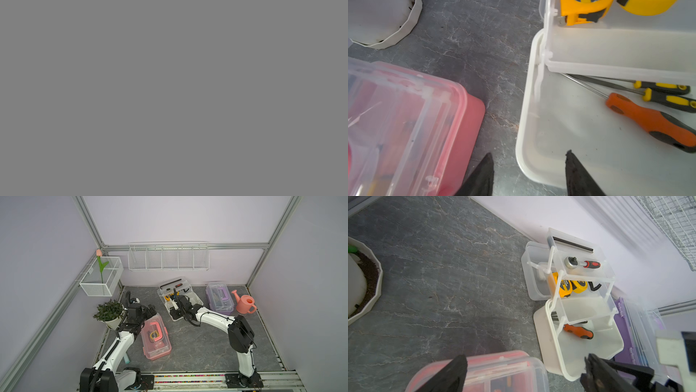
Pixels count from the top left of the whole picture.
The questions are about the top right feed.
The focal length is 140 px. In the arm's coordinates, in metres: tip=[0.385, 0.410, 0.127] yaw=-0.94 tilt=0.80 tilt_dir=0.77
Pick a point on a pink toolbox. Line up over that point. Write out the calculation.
Pink toolbox: at (462, 117)
Where the gripper would land: (538, 148)
Offset right in the image: about -0.078 m
Offset up in the image: about 0.034 m
Image right, in the arm's axes = (cos(yaw), sin(yaw)) = (cos(-0.94), sin(-0.94)) = (0.590, -0.808)
Image up, in the arm's axes = (-sin(yaw), cos(yaw)) = (0.808, 0.590)
Move = offset right * image right + offset up * image up = -0.078 * (0.590, -0.808) + 0.034 * (0.808, 0.590) = (-0.019, 0.083) m
Target = tip + move = (0.385, 0.410) + (-0.019, 0.083) = (0.366, 0.493) m
Length of the move = sqrt((-0.019)^2 + 0.083^2) = 0.085 m
Lined up already (within 0.02 m)? 0.085 >= 0.02, so no
